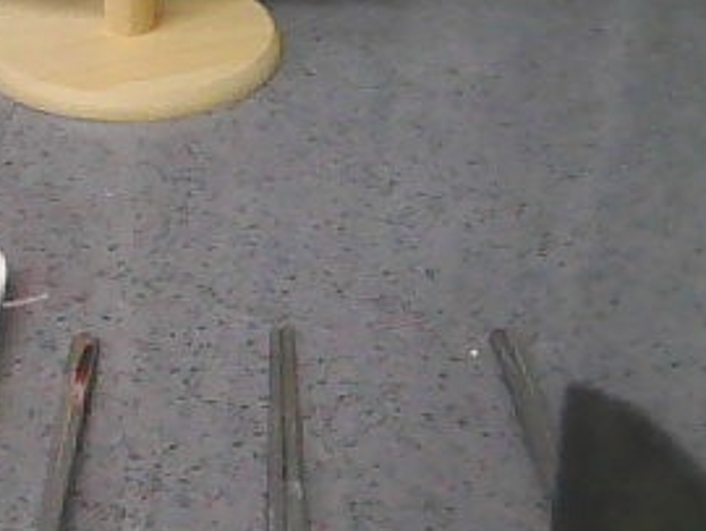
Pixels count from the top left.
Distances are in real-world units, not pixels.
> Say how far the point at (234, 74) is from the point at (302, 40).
Close to 6.7 centimeters.
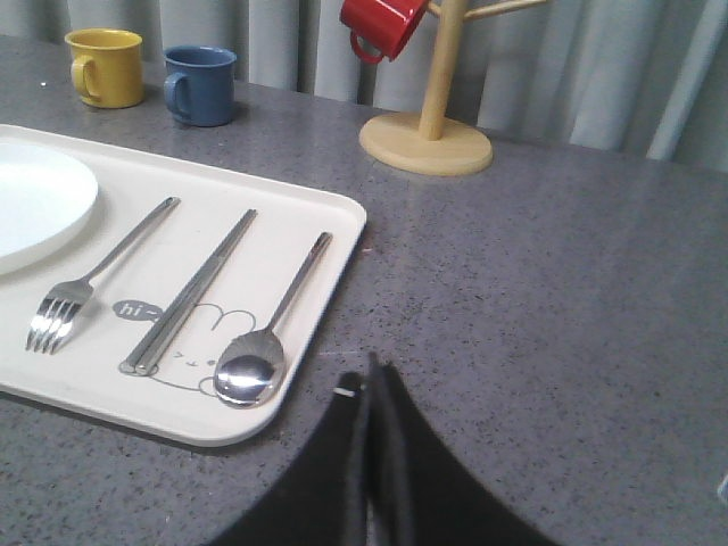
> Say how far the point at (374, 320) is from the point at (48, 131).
Close to 39.6 centimeters.
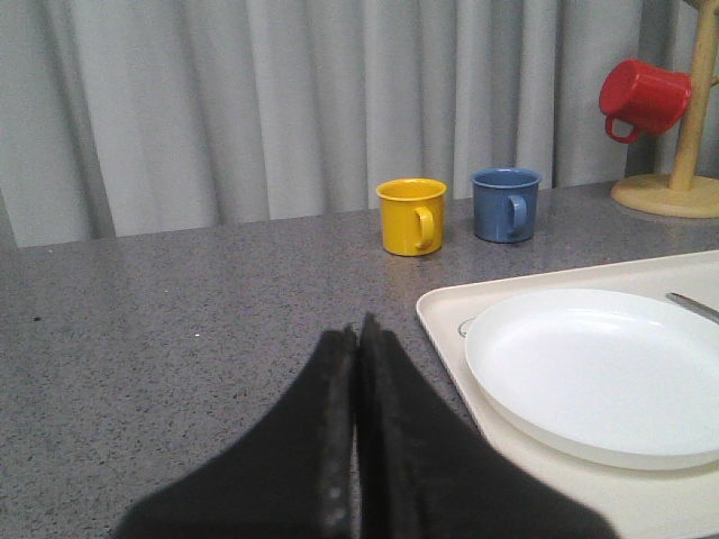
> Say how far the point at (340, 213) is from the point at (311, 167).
Close to 7.7 centimeters.
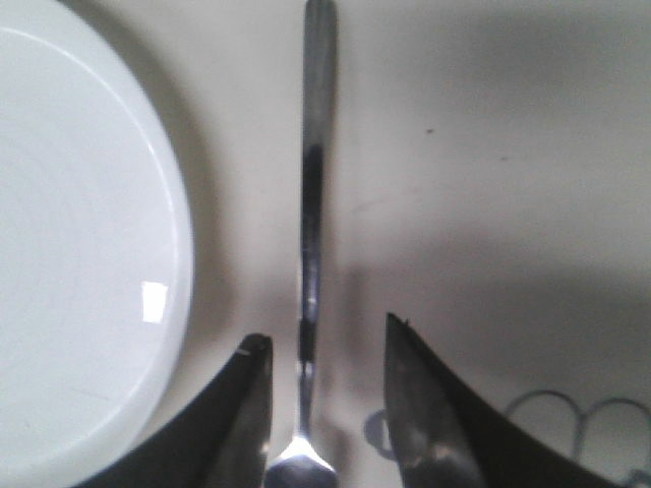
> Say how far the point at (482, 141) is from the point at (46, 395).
Close to 17.0 centimeters.
